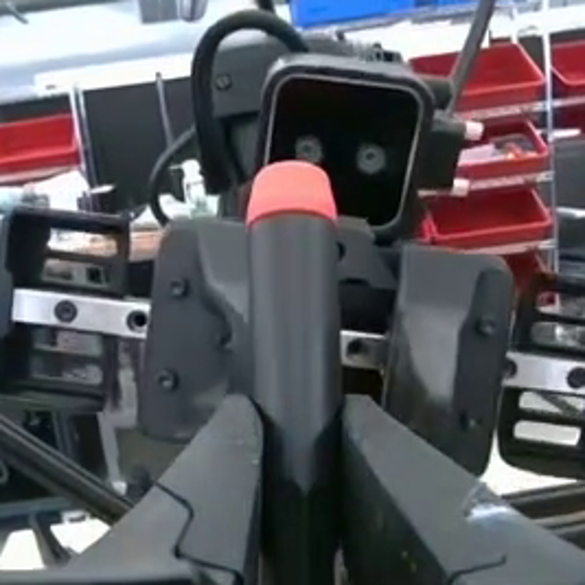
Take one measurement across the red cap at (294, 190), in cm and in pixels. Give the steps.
True span ≈ 1.3 cm
Endpoints: (251, 193), (332, 189)
Span in pixels = √((332 − 251)² + (193 − 189)²) = 81 px
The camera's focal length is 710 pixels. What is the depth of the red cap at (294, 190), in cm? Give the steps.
Distance from the camera = focal length × true span / span in pixels = 710 × 1.3 / 81 = 11.4 cm
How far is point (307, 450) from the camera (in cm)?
9.7
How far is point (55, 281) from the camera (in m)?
0.207
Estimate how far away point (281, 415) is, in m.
0.099
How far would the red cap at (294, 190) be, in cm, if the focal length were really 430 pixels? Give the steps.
Distance from the camera = focal length × true span / span in pixels = 430 × 1.3 / 81 = 6.9 cm
